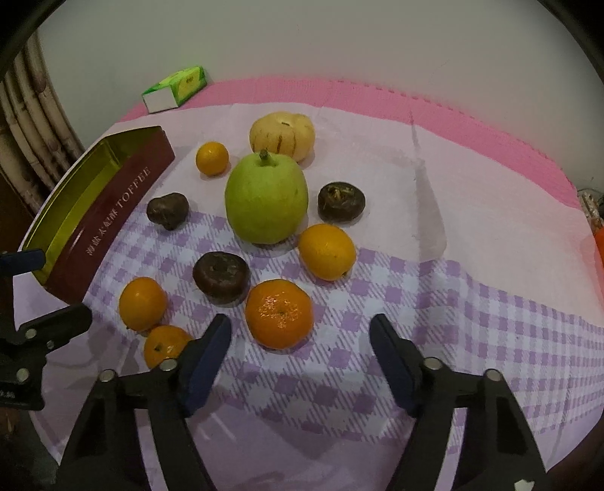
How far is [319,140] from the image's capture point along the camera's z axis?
0.253 meters

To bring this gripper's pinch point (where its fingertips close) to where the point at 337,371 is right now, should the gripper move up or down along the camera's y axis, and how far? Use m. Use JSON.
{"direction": "down", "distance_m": 0.035}

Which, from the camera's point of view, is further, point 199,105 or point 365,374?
point 199,105

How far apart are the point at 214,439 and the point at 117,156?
16.79 inches

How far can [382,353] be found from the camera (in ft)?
0.306

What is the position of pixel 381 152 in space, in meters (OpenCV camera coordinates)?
(0.094, -0.122, 0.239)

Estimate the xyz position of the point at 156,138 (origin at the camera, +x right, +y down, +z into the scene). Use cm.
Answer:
(-17.2, -14.2, 21.3)

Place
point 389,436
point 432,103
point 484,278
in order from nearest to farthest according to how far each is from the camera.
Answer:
point 389,436 < point 484,278 < point 432,103

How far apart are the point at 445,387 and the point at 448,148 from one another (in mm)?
317

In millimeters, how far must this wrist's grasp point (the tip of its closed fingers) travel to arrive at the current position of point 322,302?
32

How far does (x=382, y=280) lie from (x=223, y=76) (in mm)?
559

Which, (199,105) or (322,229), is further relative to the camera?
(199,105)

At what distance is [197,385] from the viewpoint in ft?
0.225

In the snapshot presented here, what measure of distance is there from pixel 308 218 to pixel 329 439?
168 millimetres

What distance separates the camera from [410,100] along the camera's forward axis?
32.7 centimetres

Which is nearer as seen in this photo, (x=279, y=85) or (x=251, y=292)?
(x=251, y=292)

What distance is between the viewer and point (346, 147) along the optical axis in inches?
9.62

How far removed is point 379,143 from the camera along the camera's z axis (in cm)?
24.8

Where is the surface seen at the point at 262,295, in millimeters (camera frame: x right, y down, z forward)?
(-21, 22, 130)

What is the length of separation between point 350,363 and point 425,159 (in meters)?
0.240

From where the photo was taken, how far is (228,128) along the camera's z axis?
11.15 inches

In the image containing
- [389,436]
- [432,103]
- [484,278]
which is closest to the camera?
[389,436]

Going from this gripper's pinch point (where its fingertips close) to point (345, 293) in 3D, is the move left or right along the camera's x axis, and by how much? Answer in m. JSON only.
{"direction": "right", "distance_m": 0.031}

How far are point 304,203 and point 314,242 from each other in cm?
2.8

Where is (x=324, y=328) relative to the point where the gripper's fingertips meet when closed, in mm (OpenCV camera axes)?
(15, 10, 19)

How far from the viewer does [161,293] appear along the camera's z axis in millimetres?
144

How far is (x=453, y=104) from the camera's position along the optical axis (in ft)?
1.043
